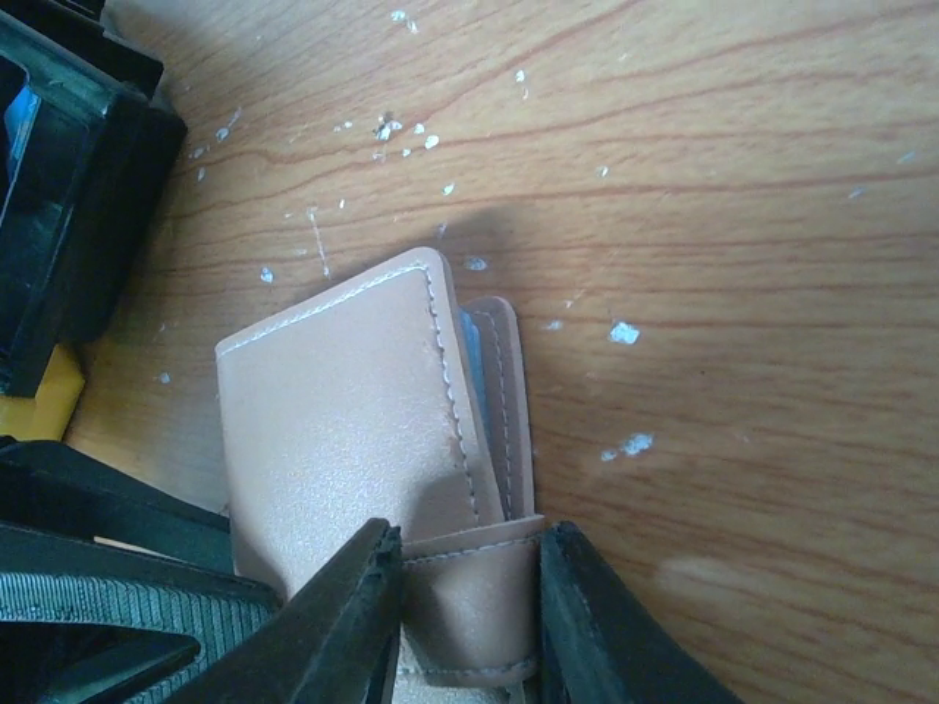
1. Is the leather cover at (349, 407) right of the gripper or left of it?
left
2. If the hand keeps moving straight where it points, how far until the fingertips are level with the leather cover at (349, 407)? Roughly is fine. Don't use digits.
two centimetres
